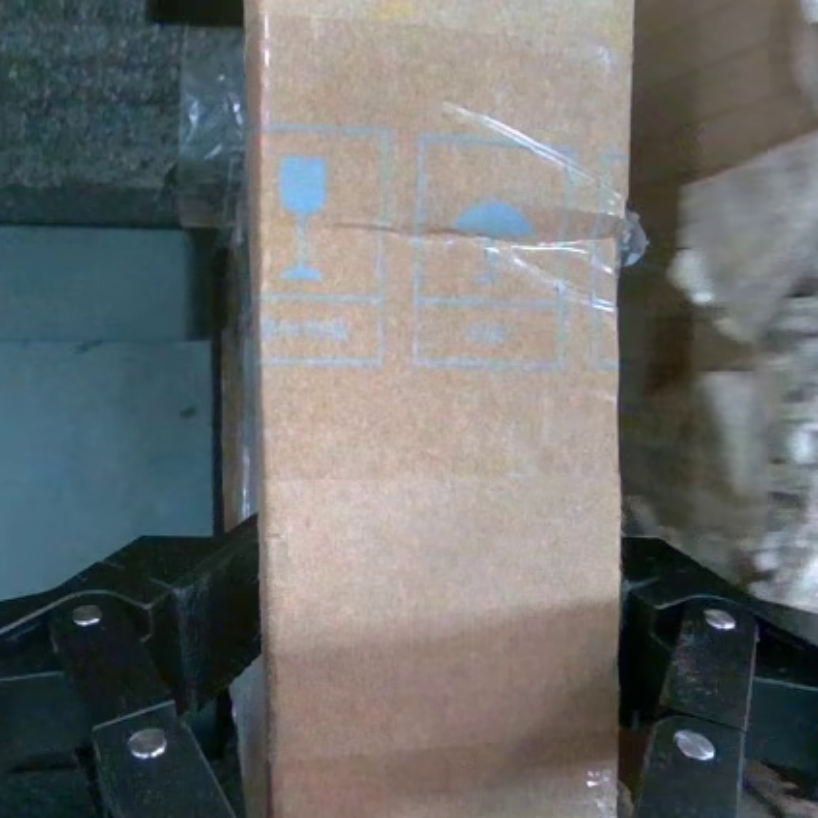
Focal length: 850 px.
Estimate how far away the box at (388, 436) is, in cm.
12.5
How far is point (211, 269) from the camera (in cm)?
31.2
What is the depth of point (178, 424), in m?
0.337
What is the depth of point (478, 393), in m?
0.119
